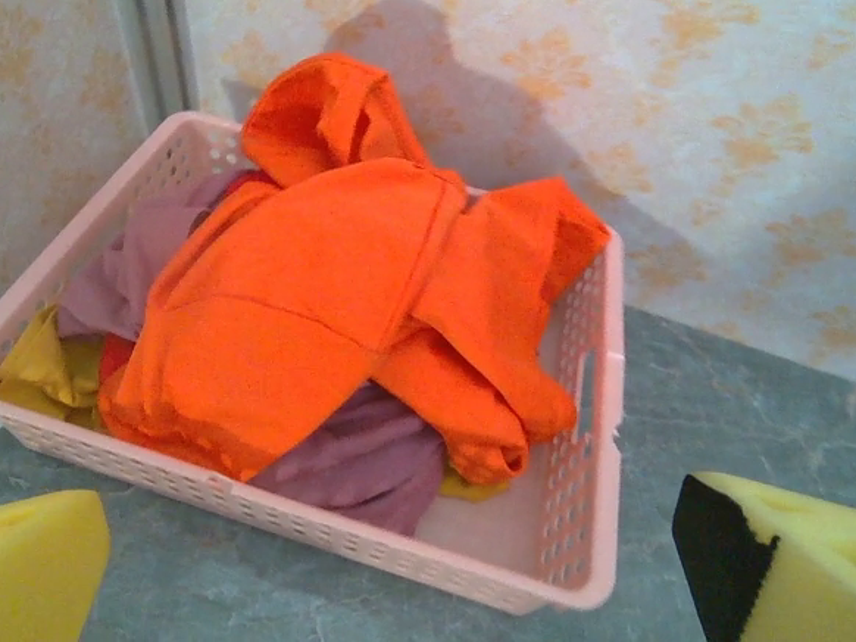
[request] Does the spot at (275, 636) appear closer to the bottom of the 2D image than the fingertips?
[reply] Yes.
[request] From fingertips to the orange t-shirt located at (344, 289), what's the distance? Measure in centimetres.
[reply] Approx. 18.6 centimetres.
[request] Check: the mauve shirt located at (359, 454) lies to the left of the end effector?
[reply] Yes.
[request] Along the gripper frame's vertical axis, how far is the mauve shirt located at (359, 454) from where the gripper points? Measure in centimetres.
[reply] Down 13.6 centimetres.
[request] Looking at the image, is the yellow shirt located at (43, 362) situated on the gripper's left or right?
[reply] Left.
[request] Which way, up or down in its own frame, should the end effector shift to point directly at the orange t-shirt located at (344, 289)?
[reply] Down.
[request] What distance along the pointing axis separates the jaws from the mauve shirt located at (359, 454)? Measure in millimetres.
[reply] Approx. 164 millimetres.
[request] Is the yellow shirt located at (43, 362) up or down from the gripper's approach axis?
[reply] Down.
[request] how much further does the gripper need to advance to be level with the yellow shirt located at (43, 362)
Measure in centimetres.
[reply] Approx. 19.2 centimetres.
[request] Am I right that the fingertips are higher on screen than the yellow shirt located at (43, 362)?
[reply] No.
